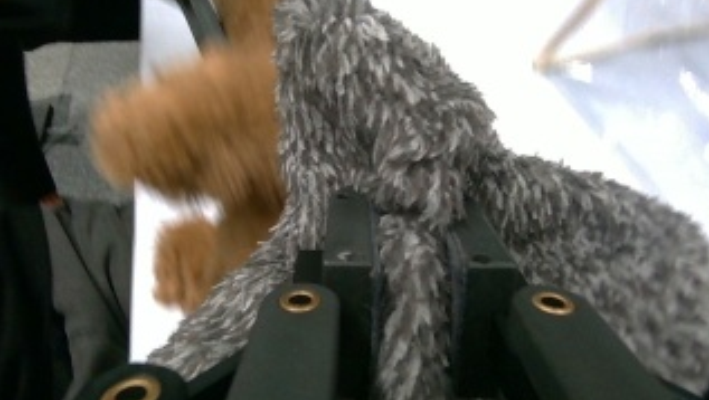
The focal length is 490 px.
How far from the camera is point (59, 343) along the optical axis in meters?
0.349

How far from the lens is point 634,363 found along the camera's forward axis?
0.058m

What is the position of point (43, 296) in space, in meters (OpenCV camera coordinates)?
(-0.235, 0.073, 0.364)

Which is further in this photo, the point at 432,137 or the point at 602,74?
the point at 602,74

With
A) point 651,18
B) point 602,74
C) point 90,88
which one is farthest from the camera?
point 90,88

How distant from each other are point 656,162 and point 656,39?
0.467ft

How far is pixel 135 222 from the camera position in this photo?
0.293 metres

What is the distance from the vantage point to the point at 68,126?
4.448 ft

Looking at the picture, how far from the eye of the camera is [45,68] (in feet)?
5.032

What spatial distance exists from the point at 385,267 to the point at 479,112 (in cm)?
3.9

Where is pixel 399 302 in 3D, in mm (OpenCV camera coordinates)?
(7, 17, 81)

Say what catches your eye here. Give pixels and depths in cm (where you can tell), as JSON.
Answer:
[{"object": "bear", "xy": [200, 144]}, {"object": "grey cloth", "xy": [412, 255], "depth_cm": 8.4}]

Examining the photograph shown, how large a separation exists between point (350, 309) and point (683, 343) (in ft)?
0.195

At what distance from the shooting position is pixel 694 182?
11.72 inches

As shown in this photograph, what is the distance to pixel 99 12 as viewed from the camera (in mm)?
1213

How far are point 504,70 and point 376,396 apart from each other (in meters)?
0.345

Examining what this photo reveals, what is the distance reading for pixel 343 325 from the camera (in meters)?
0.076

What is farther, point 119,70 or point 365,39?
point 119,70
